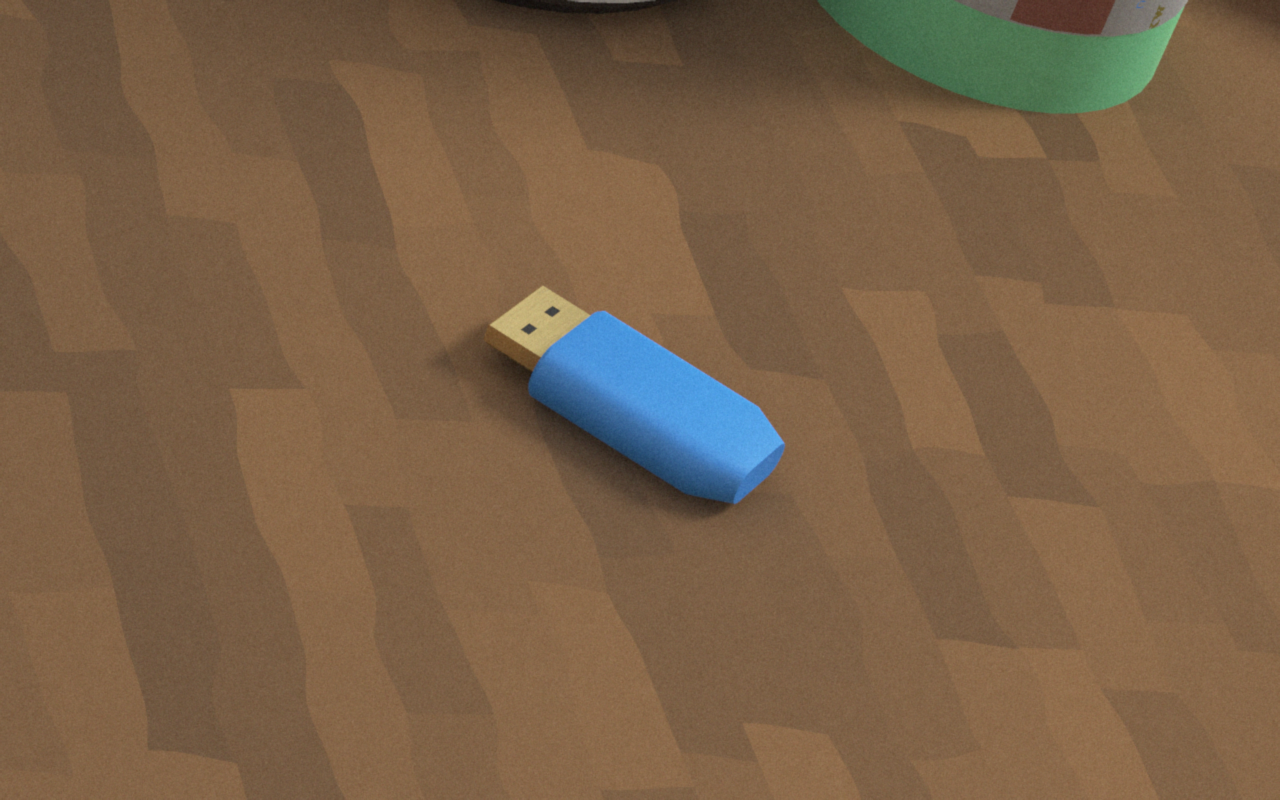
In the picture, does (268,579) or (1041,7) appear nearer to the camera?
(268,579)

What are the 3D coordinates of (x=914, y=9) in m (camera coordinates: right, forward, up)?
(0.042, 0.689, 0.060)

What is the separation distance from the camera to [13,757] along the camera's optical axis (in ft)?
1.688

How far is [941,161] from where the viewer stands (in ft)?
2.220

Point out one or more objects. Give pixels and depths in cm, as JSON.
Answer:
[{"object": "plug", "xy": [638, 397], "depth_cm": 59.2}]

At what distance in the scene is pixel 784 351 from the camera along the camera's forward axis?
625mm

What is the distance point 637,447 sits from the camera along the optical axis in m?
0.590

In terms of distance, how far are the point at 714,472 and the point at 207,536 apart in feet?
0.235

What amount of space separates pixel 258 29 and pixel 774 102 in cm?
8.1

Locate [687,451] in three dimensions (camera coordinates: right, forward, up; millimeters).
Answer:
(6, 588, -7)

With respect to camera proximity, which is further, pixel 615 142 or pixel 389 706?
pixel 615 142

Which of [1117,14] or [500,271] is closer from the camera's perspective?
[500,271]

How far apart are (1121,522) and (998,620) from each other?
34 millimetres

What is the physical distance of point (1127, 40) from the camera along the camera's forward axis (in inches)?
27.34

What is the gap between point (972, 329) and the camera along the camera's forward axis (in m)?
0.644

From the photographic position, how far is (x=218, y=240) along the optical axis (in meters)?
0.605

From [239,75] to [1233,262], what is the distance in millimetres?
156

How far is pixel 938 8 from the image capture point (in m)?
0.687
